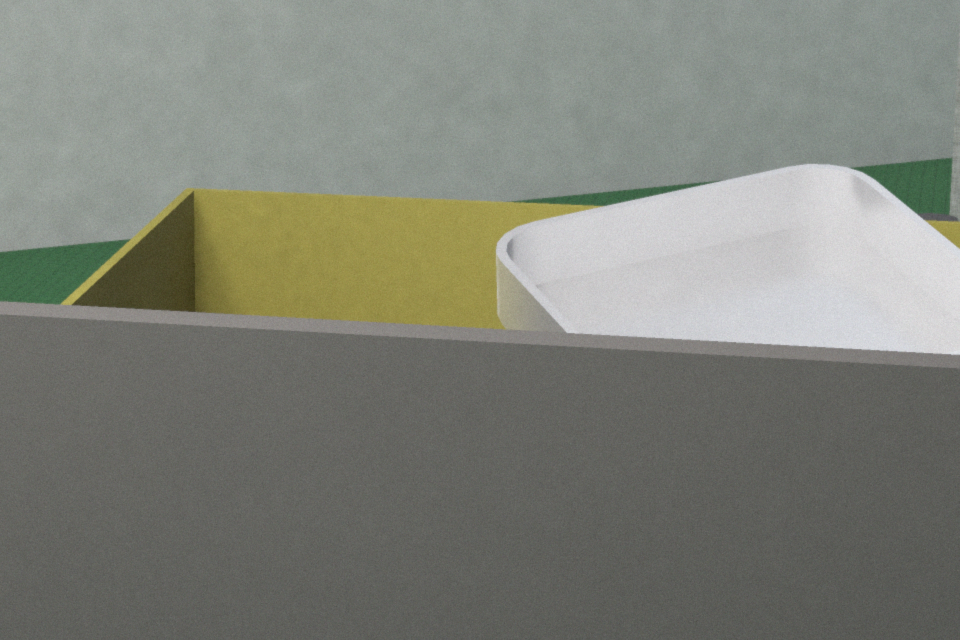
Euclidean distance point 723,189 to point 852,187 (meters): 0.07
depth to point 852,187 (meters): 1.76
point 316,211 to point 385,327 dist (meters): 0.66
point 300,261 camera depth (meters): 1.90
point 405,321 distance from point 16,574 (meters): 0.65
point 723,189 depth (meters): 1.75
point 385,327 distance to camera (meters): 1.24
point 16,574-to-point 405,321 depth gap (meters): 0.62
